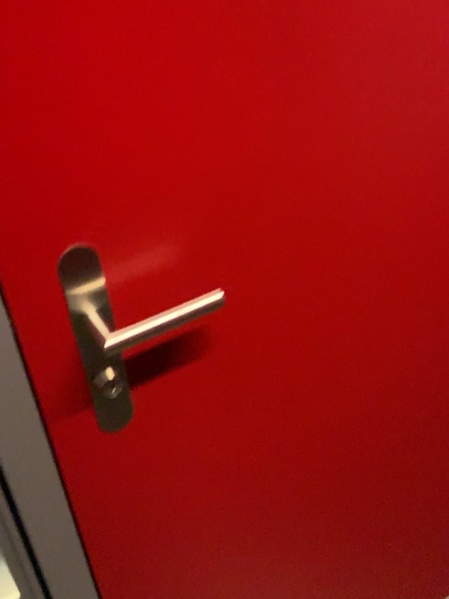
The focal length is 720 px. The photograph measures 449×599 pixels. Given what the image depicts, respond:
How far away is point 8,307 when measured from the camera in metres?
0.67

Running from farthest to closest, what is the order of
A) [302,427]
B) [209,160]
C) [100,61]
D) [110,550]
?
[302,427]
[110,550]
[209,160]
[100,61]

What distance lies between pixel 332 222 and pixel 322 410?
0.29m

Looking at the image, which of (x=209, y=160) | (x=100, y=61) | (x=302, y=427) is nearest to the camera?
(x=100, y=61)

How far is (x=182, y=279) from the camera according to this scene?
76 centimetres

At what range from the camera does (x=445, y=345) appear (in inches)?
41.9

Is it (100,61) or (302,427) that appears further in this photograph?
(302,427)

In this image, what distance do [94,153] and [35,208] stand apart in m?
0.07

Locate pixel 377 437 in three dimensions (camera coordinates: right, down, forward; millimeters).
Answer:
(231, 208, 1087)

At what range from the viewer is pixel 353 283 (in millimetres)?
896

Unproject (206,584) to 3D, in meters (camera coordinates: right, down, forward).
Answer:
(-0.03, 0.41, 1.04)

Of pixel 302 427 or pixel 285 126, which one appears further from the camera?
pixel 302 427

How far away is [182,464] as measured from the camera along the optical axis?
894mm

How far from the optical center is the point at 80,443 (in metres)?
0.80

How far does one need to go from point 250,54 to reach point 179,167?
0.13m

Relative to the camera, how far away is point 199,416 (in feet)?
2.85

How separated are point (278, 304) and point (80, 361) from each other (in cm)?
24

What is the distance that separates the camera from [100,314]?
728mm

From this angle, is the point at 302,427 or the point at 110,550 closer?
the point at 110,550

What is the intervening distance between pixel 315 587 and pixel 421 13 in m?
0.90

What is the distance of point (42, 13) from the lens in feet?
1.86

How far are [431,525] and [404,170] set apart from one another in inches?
29.7

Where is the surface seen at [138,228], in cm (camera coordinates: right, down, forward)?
(-8, -7, 70)
